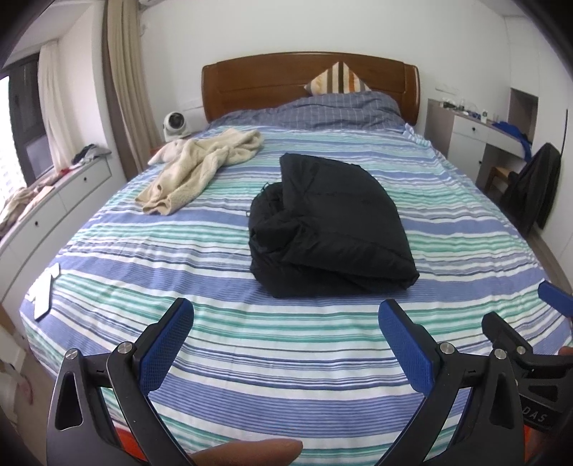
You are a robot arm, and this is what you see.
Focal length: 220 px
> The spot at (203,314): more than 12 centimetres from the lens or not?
Yes.
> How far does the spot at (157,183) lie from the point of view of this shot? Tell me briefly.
Looks like 66.3 centimetres.
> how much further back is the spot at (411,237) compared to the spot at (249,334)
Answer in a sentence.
The spot at (411,237) sits 15.5 centimetres further back.
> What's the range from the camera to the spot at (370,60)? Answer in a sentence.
That's 118.5 centimetres.
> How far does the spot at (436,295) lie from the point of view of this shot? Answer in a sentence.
The camera is 30.3 centimetres from the spot at (436,295).
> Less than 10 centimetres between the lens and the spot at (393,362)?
No.
